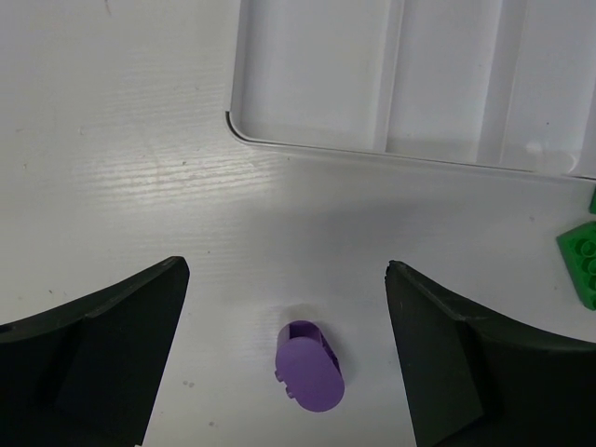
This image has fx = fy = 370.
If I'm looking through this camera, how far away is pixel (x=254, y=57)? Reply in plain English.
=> The camera sees pixel (x=254, y=57) at a depth of 261 mm.
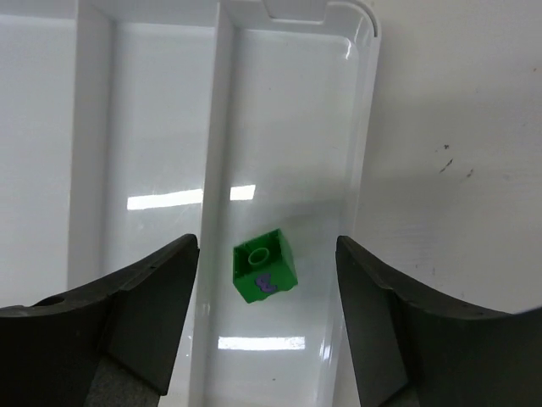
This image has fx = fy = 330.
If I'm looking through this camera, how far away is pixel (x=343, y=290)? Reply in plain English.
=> The camera sees pixel (x=343, y=290) at a depth of 124 mm.
